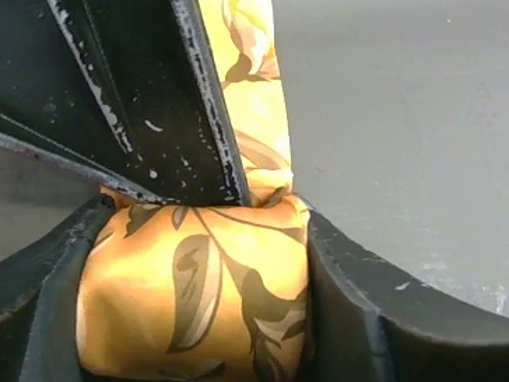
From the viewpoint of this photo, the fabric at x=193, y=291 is 108 millimeters away.
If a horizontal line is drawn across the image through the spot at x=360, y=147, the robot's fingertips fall below it.
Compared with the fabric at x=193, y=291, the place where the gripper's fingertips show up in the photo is higher.
